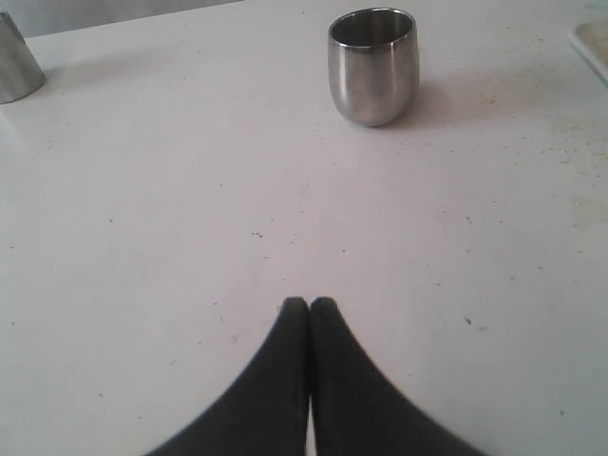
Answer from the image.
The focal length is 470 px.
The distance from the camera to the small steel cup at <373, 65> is 41 centimetres.
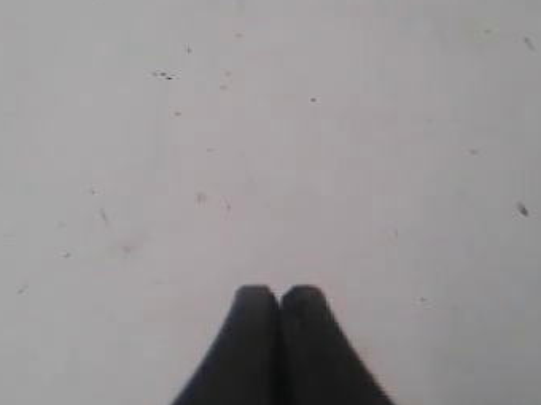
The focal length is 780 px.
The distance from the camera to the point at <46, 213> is 27 centimetres.
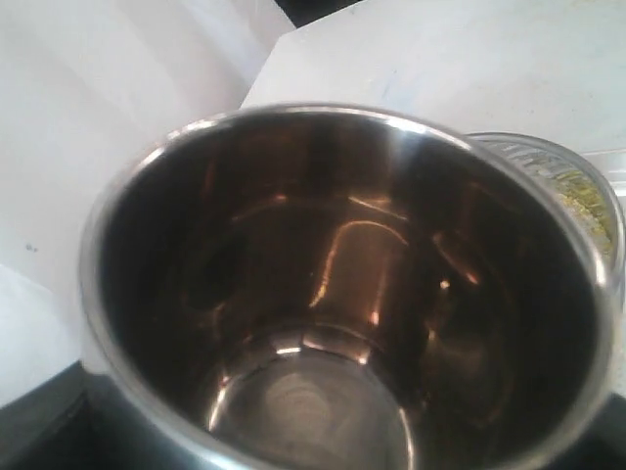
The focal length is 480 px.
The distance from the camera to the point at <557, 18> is 47 centimetres.
